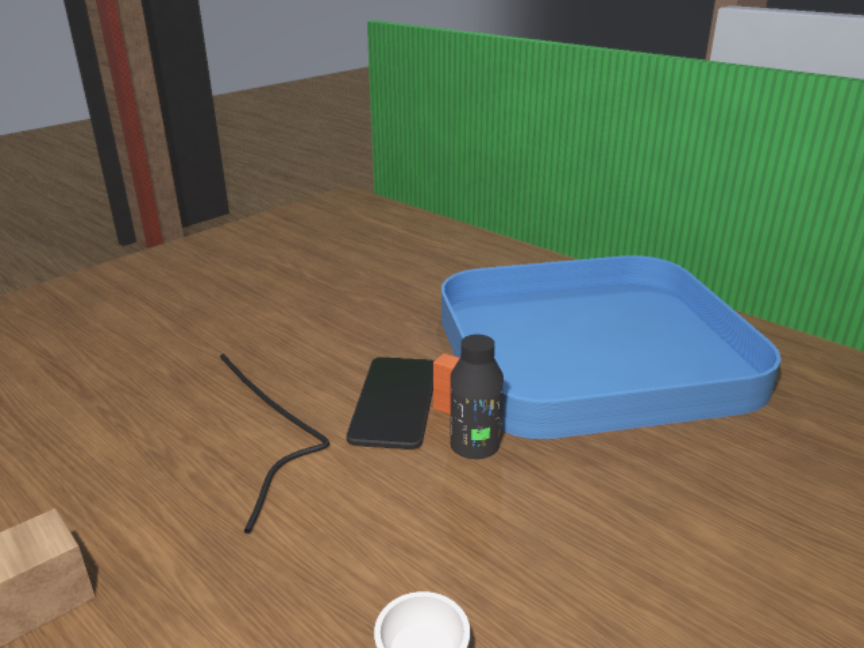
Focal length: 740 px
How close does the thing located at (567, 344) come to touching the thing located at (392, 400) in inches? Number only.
1.0
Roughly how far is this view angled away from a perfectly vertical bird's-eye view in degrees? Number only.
61
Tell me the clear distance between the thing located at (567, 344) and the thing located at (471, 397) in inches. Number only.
0.3
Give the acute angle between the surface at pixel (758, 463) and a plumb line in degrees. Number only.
90
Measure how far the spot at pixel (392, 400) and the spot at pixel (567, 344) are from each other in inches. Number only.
9.1
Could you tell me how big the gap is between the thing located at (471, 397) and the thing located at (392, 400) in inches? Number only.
1.0
